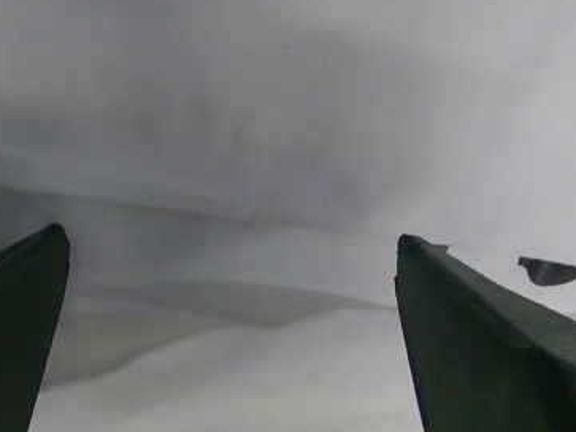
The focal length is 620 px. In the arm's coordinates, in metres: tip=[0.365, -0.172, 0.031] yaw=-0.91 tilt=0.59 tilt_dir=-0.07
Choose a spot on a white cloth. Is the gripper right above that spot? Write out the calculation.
White cloth: at (249, 35)
Where the gripper would land: (200, 210)
Error right in the picture ≈ 0.013 m
Error up in the picture ≈ 0.046 m
Picture right, in the arm's axes = (cos(yaw), sin(yaw)) = (cos(-0.91), sin(-0.91)) = (0.614, -0.790)
Picture up, in the arm's axes = (-sin(yaw), cos(yaw)) = (0.790, 0.614)
Move = error right × picture right + error up × picture up = 0.013 × (0.614, -0.790) + 0.046 × (0.790, 0.614) = (0.044, 0.018) m
Target = tip + move = (0.365, -0.172) + (0.044, 0.018) = (0.409, -0.154) m
Length of the move = √(0.044² + 0.018²) = 0.048 m
Lined up (within 0.02 m)? 0.048 ≥ 0.02, so no
